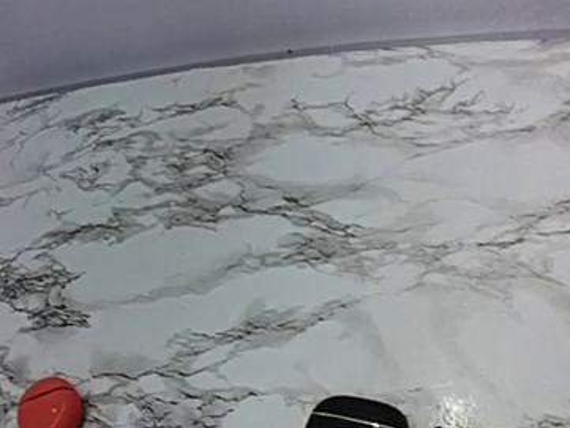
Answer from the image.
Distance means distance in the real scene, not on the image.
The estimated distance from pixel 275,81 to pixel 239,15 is 10.0 centimetres.
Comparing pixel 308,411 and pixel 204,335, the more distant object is pixel 204,335.
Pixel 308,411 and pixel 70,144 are 42.2 centimetres apart.
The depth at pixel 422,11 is 49.4 centimetres.
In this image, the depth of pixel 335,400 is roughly 27.2 centimetres.
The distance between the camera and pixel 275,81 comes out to 51.9 centimetres.
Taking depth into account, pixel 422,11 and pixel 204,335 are 36.2 centimetres apart.
